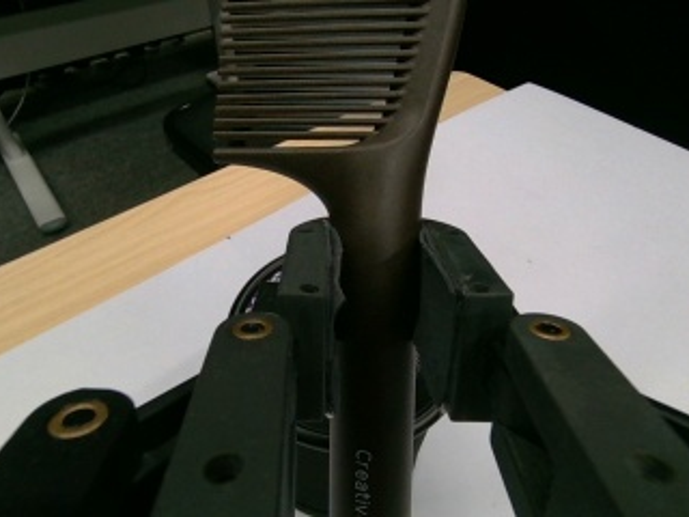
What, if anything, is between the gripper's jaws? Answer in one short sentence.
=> The gripper is holding a dark comb by its handle.
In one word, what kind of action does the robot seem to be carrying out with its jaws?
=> Grasping
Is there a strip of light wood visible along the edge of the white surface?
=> Yes, there is.
I'm trying to tell which is farther from the camera, the comb near (375,184) or pixel (13,423). Reply in plain English.
=> Of the comb near (375,184) and pixel (13,423), the camera is farther from pixel (13,423).
Give me the range from the camera to pixel (1,104). Answer in mm. Reply in plain English.
=> From where the picture was taken, pixel (1,104) is about 1495 mm away.
